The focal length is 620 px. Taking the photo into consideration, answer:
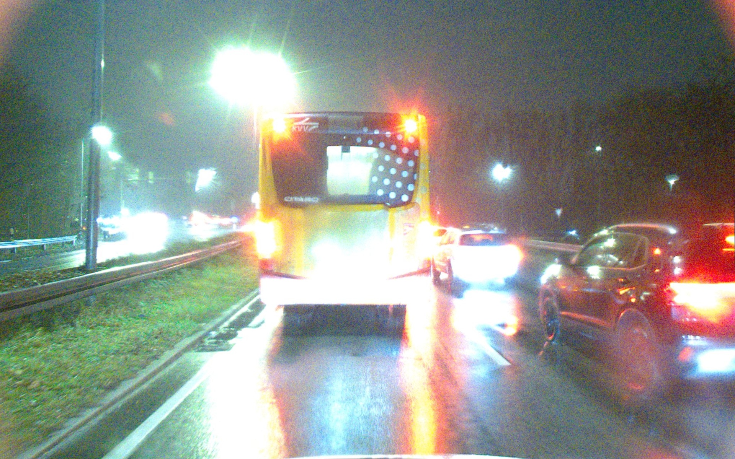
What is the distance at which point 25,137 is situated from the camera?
125ft

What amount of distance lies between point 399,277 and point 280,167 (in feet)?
7.42

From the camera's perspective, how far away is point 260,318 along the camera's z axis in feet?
33.5

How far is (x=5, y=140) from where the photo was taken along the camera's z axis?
129 feet

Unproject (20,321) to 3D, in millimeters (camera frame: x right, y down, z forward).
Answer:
(-3794, 979, 6633)

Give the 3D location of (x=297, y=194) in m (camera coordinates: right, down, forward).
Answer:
(-1.07, -0.42, 8.69)

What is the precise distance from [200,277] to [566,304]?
380 inches

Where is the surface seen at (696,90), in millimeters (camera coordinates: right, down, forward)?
(22204, -8849, 42544)

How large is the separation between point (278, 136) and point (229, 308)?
353 cm

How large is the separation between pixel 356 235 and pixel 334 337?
1.39 m

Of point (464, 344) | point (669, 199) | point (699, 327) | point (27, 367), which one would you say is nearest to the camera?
point (699, 327)

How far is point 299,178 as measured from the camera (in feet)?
28.7

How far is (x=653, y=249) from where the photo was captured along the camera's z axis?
5.92m

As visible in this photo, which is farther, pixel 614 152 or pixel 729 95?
pixel 614 152

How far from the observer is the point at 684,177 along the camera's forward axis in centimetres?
2528

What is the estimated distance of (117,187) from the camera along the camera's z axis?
7367 cm

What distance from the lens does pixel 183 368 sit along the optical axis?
22.1ft

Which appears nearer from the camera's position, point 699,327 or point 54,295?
point 699,327

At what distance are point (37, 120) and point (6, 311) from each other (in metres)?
39.6

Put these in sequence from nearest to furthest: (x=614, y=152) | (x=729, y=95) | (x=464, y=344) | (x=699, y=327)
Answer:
(x=699, y=327) < (x=464, y=344) < (x=729, y=95) < (x=614, y=152)

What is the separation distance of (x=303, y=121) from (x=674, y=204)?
21.3m

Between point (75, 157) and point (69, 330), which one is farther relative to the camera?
point (75, 157)

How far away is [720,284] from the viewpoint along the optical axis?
5.12 metres
